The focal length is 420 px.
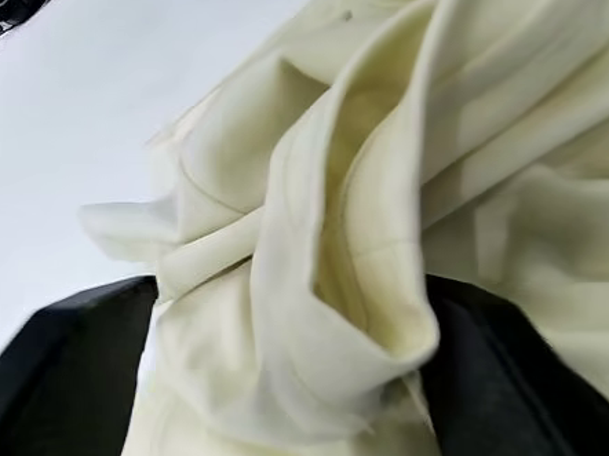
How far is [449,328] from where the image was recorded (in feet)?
0.21

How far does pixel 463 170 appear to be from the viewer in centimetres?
8.6

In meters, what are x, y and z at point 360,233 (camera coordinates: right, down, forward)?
(0.010, 0.001, 0.072)

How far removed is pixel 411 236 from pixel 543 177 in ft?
0.14

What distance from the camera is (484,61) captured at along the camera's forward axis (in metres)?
0.07

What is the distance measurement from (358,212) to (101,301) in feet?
0.16

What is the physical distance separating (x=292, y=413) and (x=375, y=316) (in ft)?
0.10

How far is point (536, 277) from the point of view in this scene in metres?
0.10

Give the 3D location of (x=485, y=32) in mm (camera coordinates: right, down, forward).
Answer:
(30, -32, 74)

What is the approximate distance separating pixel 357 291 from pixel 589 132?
0.06m

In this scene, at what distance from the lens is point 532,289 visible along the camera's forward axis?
95 mm

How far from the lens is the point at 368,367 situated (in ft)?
0.21

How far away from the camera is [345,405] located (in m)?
0.07

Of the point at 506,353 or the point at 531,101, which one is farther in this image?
the point at 531,101

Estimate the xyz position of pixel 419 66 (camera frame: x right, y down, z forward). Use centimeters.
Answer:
(1.9, -2.6, 7.3)

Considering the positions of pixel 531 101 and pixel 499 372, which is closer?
pixel 499 372

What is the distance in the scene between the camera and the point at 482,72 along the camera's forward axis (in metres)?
0.08

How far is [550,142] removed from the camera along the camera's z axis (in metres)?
0.08

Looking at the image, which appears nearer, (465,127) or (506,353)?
(506,353)

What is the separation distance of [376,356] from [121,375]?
0.163ft

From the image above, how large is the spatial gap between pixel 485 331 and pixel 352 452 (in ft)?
0.19
